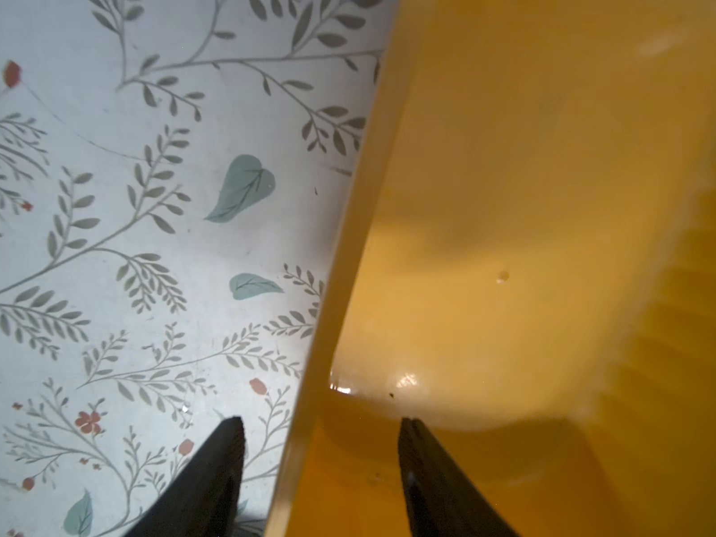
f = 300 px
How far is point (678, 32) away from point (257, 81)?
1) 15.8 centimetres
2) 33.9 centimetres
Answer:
1) 15.8 centimetres
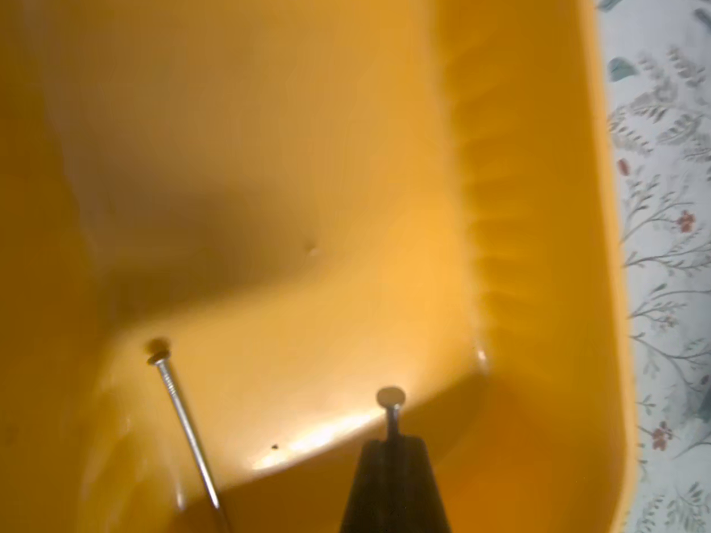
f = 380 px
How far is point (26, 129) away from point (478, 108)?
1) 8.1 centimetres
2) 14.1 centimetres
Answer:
2) 14.1 centimetres
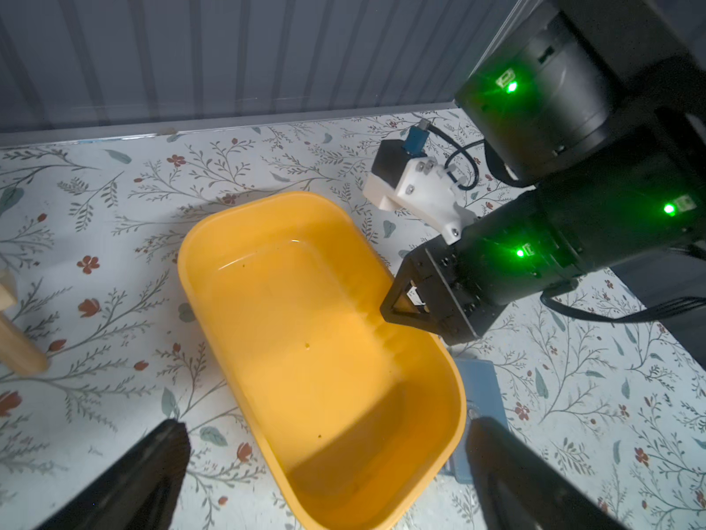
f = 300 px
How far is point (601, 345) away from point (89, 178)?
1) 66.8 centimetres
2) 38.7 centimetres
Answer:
1) 66.8 centimetres
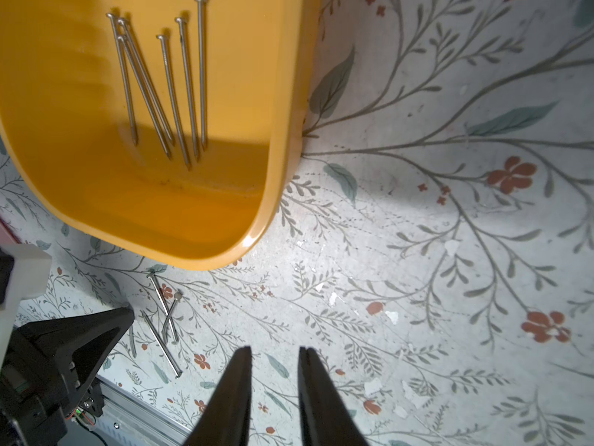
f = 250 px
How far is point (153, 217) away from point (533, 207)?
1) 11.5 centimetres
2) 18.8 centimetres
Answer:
2) 18.8 centimetres
